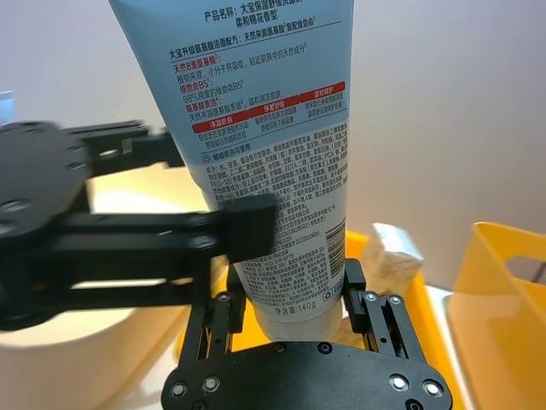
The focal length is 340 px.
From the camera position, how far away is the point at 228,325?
0.14m

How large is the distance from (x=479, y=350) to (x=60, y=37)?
25.62 inches

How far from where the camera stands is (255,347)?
121 millimetres

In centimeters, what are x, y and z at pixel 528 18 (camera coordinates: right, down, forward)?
(26.3, -19.3, 34.5)

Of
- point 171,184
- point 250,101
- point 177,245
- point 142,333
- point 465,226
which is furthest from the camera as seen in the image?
point 171,184

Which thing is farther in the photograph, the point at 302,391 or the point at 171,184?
the point at 171,184

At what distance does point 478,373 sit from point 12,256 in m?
0.36

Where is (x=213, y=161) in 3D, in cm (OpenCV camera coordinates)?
(-2.0, -1.4, 11.0)

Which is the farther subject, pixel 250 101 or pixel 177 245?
pixel 250 101

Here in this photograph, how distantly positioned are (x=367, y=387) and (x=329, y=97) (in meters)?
0.10

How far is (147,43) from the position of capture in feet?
0.29

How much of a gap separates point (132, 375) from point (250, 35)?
25.5cm

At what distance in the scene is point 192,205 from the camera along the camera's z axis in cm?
50.5

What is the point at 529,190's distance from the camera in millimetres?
397

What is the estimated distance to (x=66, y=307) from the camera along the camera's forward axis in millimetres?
79

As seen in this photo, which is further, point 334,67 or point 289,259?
point 289,259

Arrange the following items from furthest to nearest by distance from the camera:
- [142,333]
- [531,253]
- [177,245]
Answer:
[531,253] > [142,333] > [177,245]

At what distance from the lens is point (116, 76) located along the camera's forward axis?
482 millimetres

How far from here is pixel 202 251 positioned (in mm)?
100

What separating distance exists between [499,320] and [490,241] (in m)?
0.14

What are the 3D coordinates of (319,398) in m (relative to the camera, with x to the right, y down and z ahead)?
(0.014, 0.061, 0.105)

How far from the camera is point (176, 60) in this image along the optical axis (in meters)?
0.09

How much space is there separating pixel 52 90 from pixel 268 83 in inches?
21.94
